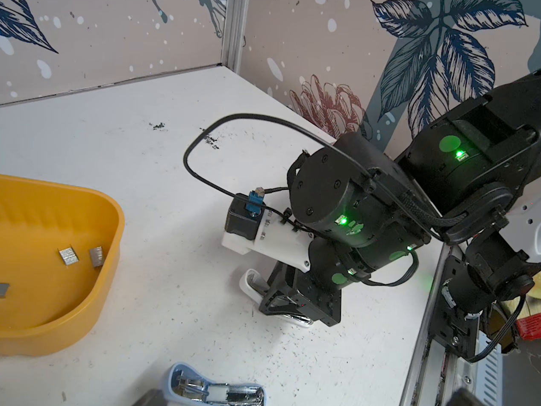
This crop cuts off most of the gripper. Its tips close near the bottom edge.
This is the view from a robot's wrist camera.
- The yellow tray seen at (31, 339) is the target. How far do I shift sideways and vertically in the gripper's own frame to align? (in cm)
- Left by 21.8 cm; down by 8.4 cm.
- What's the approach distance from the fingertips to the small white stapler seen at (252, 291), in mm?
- About 230 mm.
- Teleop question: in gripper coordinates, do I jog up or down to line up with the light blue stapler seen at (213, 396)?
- Down.
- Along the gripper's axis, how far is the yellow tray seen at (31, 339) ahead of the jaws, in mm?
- About 114 mm.
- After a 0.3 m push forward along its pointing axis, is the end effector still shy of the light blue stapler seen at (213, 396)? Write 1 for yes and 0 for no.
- 0
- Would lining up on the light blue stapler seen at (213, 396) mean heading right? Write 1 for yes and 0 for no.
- 0
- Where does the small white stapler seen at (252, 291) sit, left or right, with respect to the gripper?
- Left.
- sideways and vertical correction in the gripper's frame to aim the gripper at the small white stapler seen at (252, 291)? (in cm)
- Left by 6.2 cm; down by 12.8 cm.
